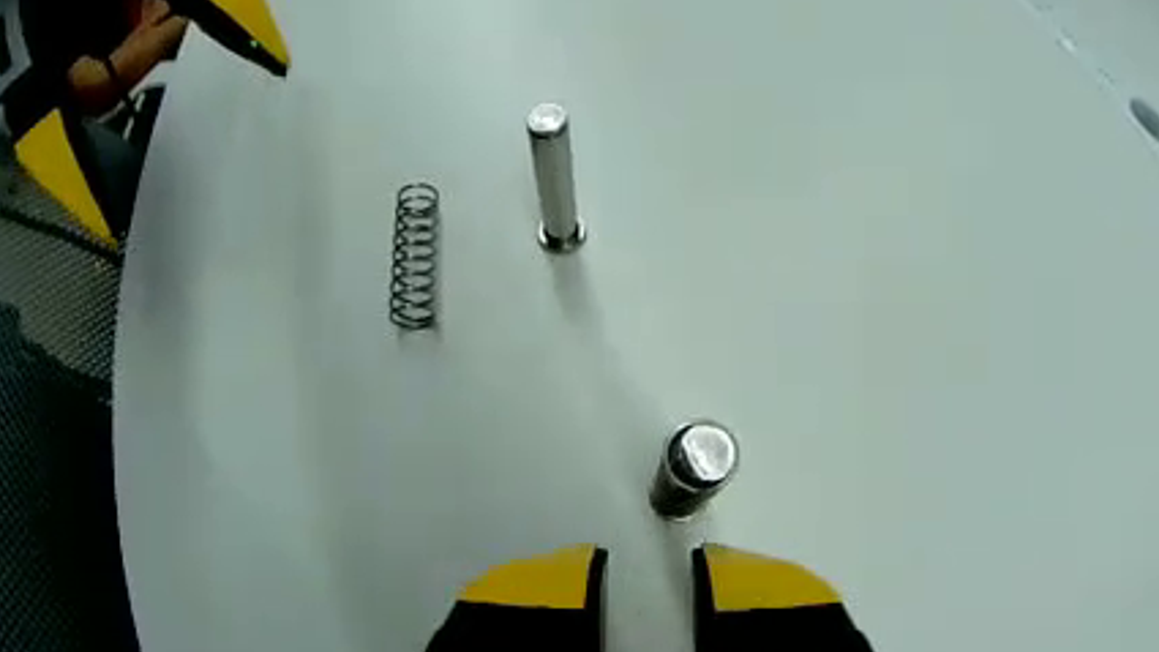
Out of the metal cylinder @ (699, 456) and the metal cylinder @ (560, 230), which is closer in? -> The metal cylinder @ (699, 456)
